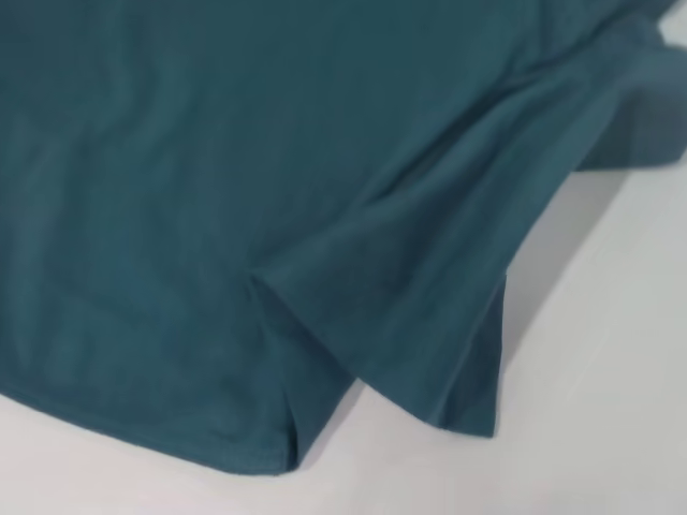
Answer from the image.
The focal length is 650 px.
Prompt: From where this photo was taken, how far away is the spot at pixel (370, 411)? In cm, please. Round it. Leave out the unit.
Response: 24

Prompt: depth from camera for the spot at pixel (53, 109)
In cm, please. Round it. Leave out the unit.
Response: 25

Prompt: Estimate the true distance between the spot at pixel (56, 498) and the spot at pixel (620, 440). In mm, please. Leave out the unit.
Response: 205

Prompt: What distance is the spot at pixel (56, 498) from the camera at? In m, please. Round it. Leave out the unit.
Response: 0.22

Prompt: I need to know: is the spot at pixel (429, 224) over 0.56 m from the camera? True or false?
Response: False

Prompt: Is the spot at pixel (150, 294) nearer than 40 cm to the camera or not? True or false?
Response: True

